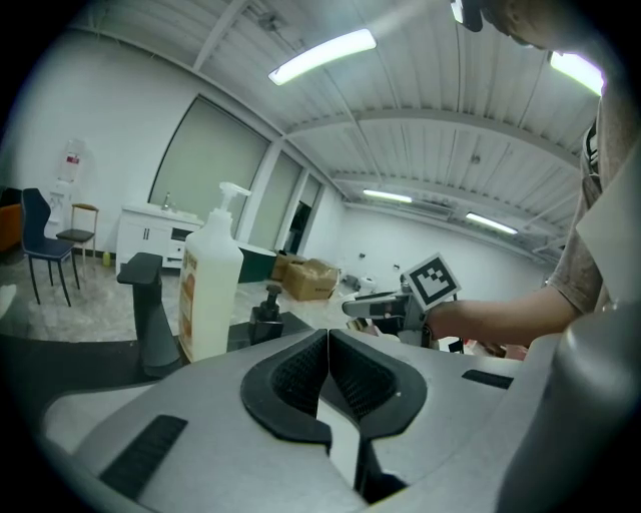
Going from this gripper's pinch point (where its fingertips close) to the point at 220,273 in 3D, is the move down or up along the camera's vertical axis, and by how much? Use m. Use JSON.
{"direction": "up", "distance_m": 0.032}

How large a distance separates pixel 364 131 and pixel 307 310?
9.743ft

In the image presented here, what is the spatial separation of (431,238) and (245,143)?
493.2cm

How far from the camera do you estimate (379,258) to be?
14.626 feet

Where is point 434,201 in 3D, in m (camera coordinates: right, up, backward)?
(2.724, 1.364, -3.194)

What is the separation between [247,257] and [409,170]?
336.7 centimetres

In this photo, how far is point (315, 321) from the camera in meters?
1.96

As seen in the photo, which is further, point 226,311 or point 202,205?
point 202,205

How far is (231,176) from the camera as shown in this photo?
2228mm

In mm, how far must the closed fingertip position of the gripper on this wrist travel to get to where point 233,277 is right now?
165

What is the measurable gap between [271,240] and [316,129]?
2.44 m

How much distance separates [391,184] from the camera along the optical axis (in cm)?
303.2

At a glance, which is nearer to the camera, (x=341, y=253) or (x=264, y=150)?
(x=264, y=150)

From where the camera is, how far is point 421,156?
6.721 feet

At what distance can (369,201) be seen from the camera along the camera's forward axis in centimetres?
462.2

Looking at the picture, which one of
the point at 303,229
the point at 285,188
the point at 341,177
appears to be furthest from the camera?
the point at 303,229

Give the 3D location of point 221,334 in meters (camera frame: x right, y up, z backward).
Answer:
(-0.164, -0.124, -0.199)

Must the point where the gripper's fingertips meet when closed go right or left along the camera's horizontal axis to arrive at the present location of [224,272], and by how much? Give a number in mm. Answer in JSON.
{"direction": "left", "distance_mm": 142}

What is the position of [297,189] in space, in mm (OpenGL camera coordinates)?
(-642, 1588, -3411)

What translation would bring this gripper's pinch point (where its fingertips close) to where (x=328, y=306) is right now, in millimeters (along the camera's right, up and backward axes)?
(46, -825, -2490)

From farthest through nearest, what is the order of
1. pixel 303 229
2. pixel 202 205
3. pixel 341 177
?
pixel 303 229 → pixel 341 177 → pixel 202 205

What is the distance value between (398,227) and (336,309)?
10.302 feet

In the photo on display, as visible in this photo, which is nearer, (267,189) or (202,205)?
(202,205)

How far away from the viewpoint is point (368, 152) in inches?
90.56

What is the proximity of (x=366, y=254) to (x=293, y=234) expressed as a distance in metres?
2.28

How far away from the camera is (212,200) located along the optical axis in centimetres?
210.9

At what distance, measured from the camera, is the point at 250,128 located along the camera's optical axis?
6.877 ft
